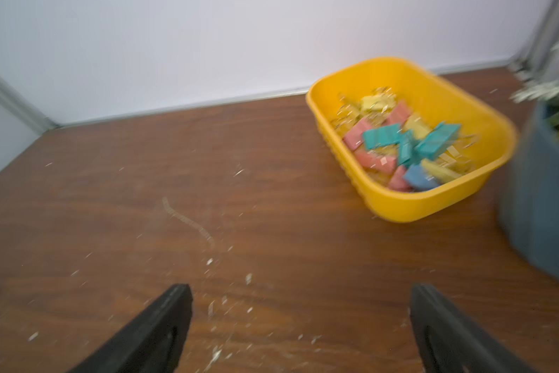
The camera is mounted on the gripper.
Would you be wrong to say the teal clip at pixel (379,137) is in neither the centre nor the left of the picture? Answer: no
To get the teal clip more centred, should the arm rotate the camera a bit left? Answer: no
